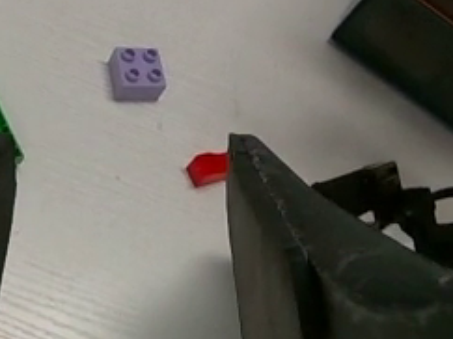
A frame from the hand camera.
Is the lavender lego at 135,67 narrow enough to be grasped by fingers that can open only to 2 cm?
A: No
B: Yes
A
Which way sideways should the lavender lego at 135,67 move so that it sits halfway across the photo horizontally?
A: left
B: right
B
